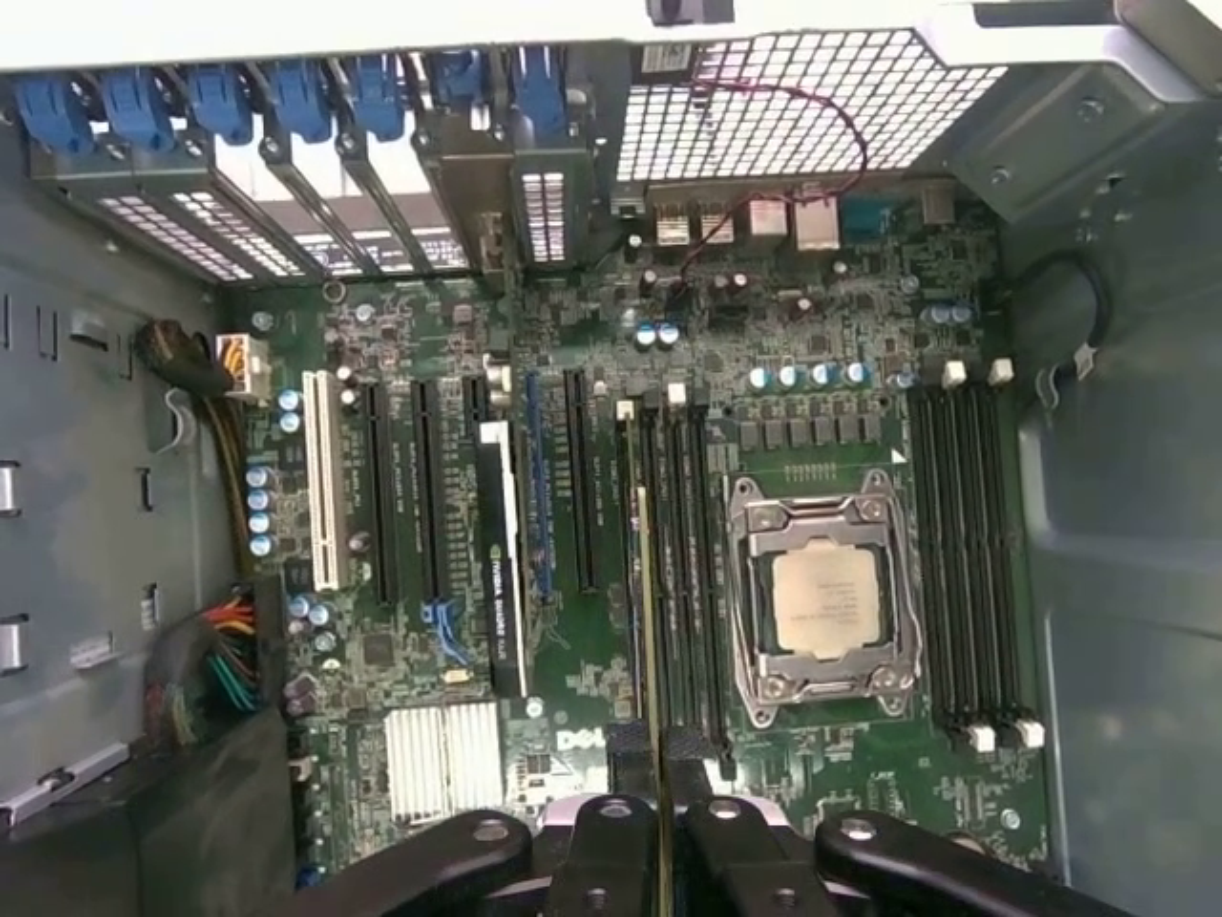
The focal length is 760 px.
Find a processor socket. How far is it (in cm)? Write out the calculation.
Location: (821, 591)
Edges: (814, 497), (831, 699)
Apparent span = √((831 − 814)² + (699 − 497)²) = 203 px
Real span ≈ 8.3 cm
Distance = focal length × real span ÷ apparent span = 760 × 8.3 ÷ 203 = 31.1 cm
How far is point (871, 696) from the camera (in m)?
0.312
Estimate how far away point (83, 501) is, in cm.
21.5
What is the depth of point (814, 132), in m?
0.249
